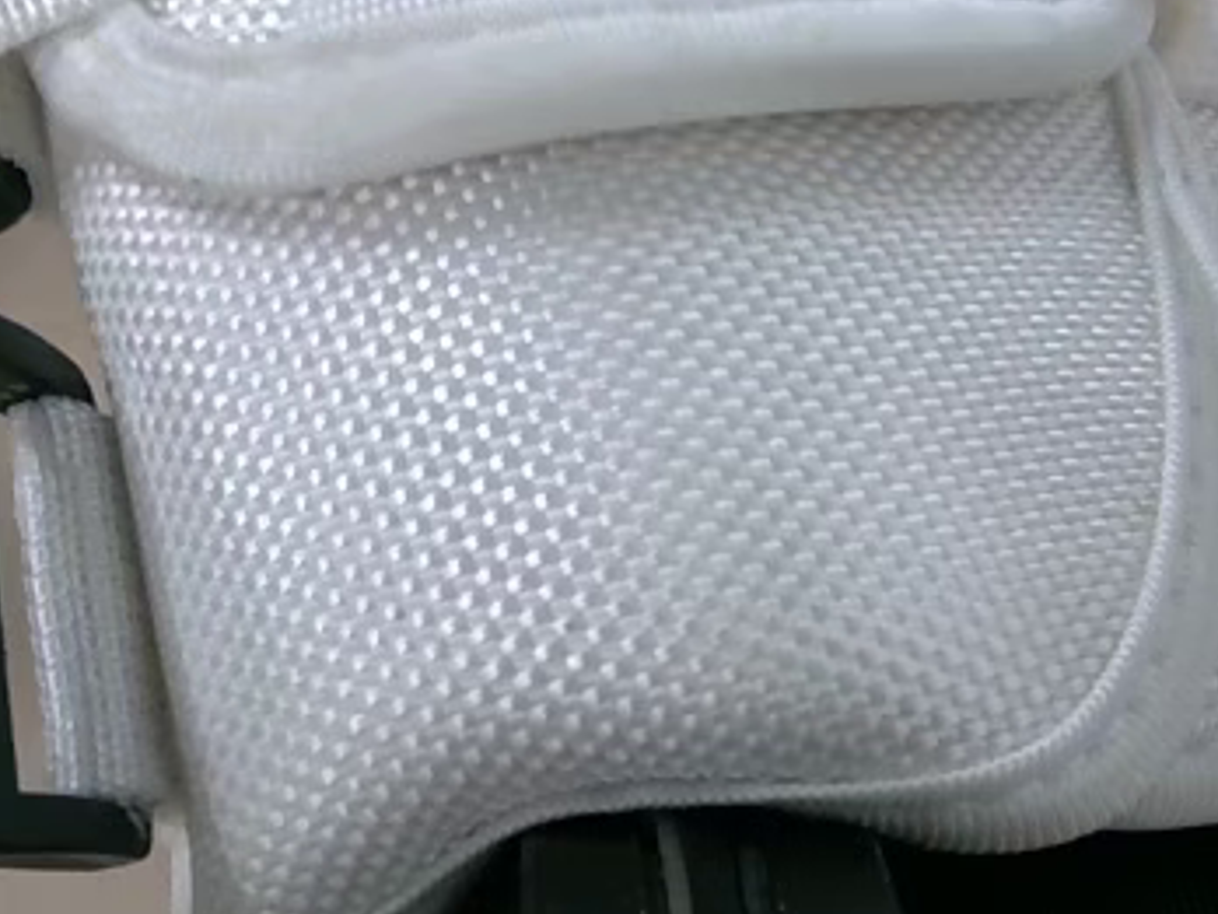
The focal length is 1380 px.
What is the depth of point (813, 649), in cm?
6.8
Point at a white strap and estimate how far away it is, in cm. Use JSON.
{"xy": [99, 674], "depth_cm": 7.5}
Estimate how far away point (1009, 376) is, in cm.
7.8
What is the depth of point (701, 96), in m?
0.07
